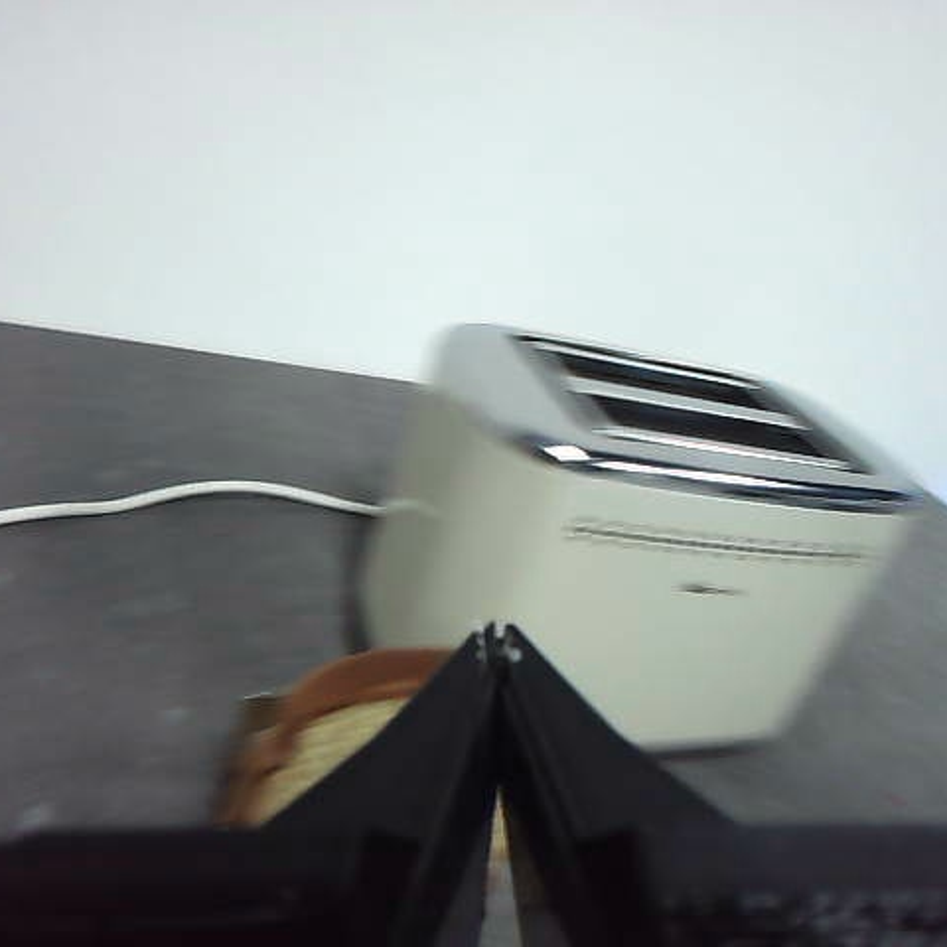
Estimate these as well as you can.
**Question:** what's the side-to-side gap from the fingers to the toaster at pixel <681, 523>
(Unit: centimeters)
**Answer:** right by 7.9 cm

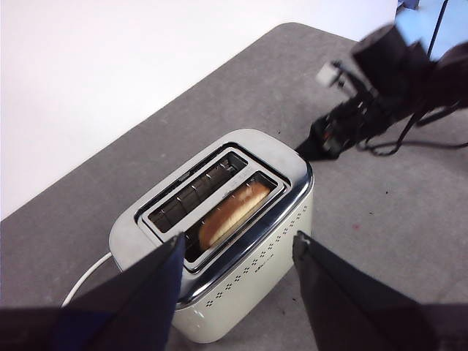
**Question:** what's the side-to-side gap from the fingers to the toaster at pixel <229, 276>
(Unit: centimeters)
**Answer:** left by 1.0 cm

